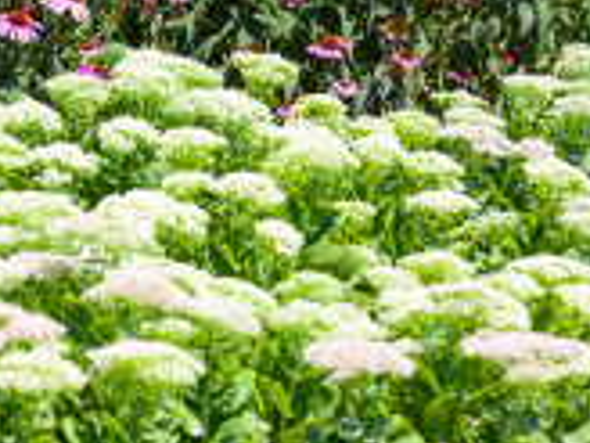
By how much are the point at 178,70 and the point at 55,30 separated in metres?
0.65

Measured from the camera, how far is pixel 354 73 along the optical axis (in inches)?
263

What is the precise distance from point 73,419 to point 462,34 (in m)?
3.09

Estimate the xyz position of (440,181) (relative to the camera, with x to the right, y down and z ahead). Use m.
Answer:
(0.38, -0.11, 5.52)

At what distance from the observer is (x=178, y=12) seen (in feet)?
21.4

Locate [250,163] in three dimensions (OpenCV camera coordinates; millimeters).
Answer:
(-122, -155, 5576)

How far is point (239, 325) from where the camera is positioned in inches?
161

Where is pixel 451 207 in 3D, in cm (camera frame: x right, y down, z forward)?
(38, -4, 510)

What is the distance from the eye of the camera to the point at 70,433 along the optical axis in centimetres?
409

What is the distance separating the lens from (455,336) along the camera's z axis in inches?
177

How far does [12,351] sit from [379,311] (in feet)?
3.09

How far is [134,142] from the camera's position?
17.1ft

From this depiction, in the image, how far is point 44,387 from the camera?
3.79 meters

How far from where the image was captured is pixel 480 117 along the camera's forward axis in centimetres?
590

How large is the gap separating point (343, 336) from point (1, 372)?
0.81 metres

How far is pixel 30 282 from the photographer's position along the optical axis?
4462 mm
